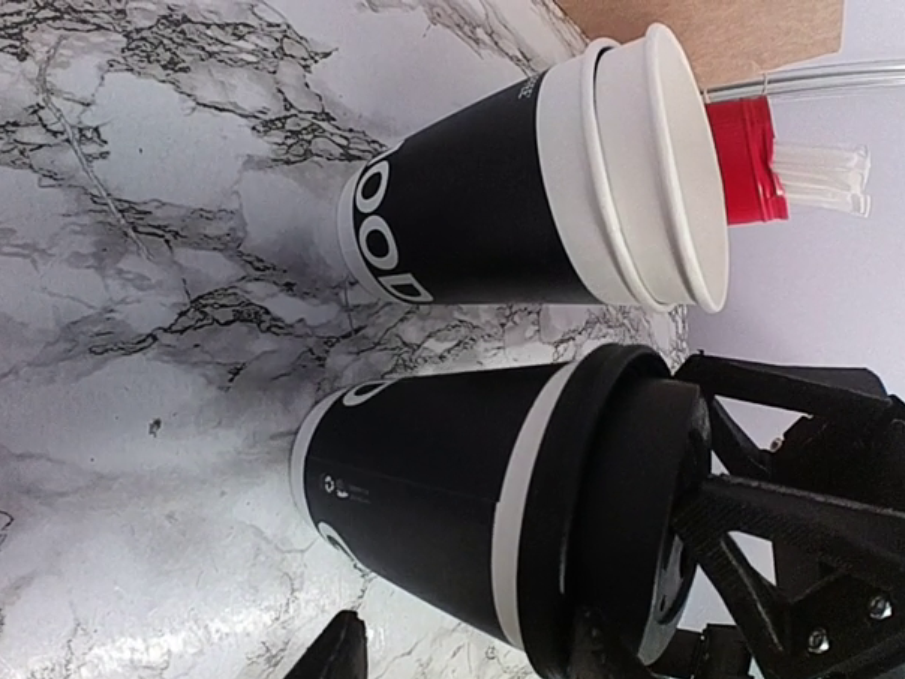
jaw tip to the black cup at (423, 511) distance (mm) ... 30
